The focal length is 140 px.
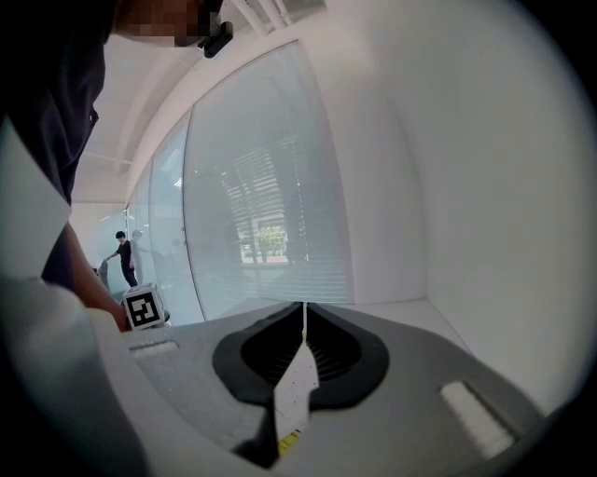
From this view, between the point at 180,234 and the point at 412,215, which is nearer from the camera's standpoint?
the point at 412,215

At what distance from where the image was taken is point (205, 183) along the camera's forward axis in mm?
704

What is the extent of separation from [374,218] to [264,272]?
49.7cm

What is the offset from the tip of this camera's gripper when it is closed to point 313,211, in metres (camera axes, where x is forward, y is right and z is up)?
(0.405, 0.053, 0.145)

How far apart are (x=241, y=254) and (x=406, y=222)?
0.696 m

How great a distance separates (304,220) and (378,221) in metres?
0.261

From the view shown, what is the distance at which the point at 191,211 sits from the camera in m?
0.767

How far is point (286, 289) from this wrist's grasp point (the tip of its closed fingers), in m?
0.507

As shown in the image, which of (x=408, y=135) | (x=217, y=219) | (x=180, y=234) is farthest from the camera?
(x=180, y=234)

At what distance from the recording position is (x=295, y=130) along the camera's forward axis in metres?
0.506

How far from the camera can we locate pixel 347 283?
0.490 meters

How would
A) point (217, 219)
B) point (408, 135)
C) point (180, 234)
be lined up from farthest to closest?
point (180, 234) > point (217, 219) > point (408, 135)

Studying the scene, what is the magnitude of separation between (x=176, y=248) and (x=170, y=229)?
0.183 metres

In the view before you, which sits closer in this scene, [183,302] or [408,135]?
[408,135]

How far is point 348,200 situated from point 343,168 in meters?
0.120

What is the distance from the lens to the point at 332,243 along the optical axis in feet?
1.637

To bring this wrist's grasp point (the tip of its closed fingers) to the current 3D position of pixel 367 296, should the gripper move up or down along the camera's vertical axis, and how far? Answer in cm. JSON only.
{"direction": "down", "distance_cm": 17.1}

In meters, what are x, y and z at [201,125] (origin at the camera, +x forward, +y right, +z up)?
(0.715, -0.709, 0.783)

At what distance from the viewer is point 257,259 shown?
61.4cm

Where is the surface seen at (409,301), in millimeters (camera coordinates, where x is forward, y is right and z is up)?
(410, 389, -238)

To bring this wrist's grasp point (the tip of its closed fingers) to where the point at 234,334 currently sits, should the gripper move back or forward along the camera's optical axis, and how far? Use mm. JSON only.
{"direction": "back", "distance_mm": 45}

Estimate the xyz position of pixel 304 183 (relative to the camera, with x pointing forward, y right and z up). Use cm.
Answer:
(51.4, 1.2, 20.0)

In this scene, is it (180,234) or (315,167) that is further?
(180,234)

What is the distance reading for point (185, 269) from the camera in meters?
0.854

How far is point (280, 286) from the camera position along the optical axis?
0.588 meters

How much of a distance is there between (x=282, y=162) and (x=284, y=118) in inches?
8.57

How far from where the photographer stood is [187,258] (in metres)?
0.824
